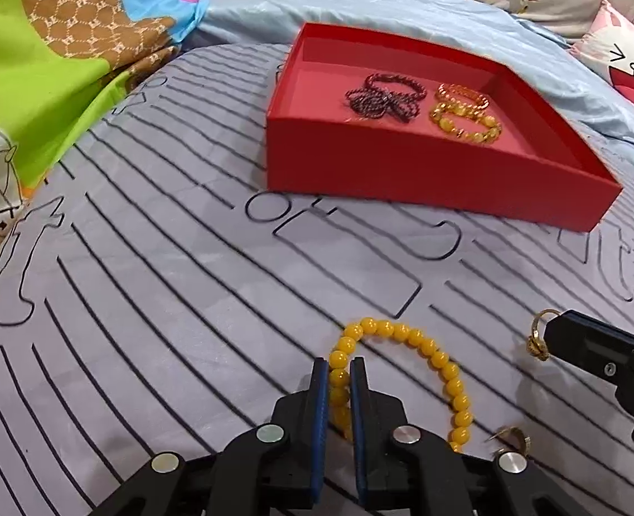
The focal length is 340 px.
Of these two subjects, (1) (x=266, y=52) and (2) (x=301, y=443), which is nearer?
(2) (x=301, y=443)

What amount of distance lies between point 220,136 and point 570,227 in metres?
0.264

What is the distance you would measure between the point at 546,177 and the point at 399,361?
0.142 meters

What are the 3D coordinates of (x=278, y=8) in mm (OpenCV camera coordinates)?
(-63, -374, 414)

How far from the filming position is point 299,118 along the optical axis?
6.13 inches

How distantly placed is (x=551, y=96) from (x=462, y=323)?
551 millimetres

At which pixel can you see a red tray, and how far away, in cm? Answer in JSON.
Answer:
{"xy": [427, 178], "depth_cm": 18.1}

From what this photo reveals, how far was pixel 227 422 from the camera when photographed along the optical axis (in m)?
0.117

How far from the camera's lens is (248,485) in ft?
0.194

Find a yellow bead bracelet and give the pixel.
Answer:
(411, 357)

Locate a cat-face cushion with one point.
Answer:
(628, 66)

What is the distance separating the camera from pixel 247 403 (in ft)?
0.402

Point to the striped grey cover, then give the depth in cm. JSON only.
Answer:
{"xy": [171, 278], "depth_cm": 15.3}

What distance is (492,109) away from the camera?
0.320 m

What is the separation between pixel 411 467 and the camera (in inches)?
2.60

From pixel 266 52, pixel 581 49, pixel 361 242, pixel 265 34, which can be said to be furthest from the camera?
pixel 581 49

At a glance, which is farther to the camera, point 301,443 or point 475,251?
point 475,251

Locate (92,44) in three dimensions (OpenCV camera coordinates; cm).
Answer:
(-26.2, -24.8, 27.5)

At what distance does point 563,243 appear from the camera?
0.643 feet

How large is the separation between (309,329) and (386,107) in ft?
0.696

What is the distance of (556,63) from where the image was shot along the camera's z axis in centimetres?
54.9
